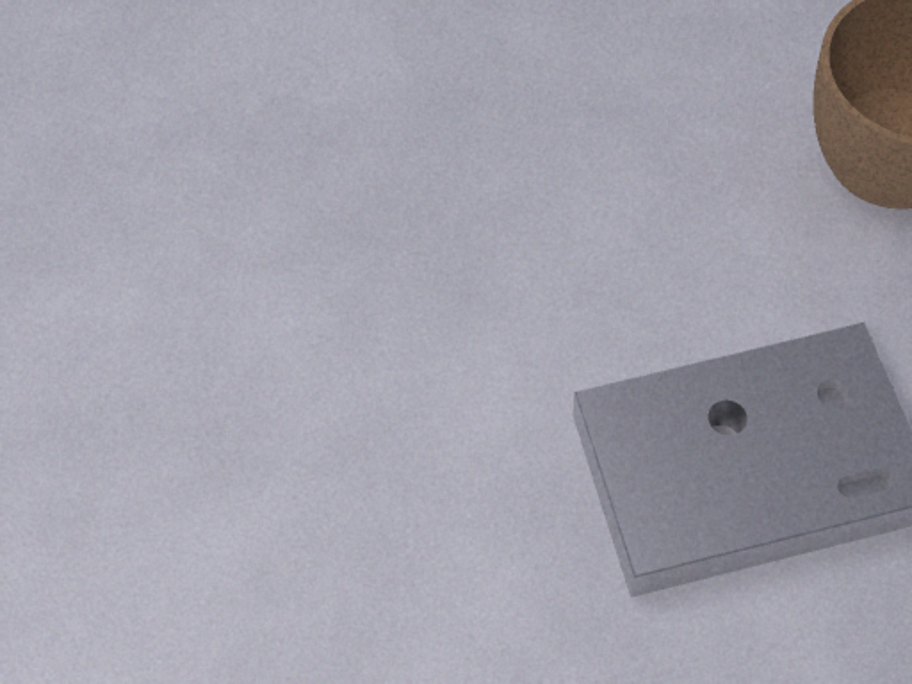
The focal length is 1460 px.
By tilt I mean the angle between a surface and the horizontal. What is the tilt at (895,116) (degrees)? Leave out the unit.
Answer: 0
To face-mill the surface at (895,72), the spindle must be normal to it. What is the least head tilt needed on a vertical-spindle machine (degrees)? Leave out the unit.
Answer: 71
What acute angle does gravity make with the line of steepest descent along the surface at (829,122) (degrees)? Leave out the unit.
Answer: 4
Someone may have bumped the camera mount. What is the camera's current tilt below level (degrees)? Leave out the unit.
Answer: 61
